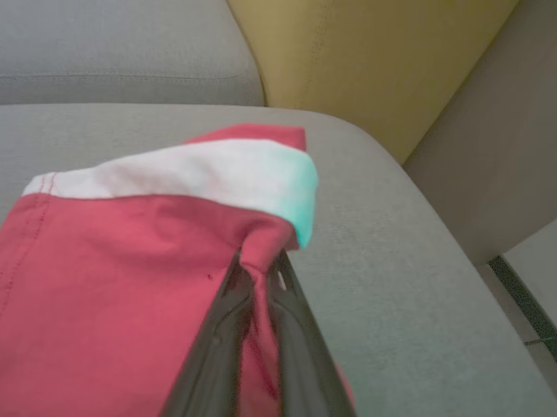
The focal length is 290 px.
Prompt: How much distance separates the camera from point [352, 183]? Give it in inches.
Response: 11.4 in

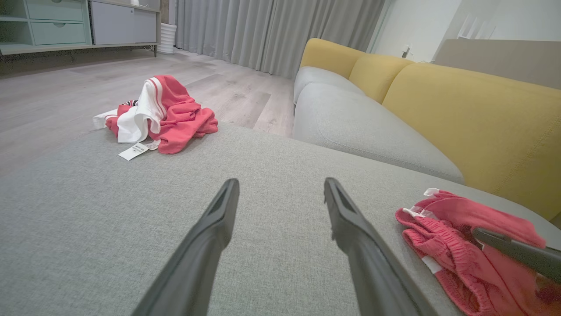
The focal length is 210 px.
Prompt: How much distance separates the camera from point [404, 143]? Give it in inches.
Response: 29.6 in

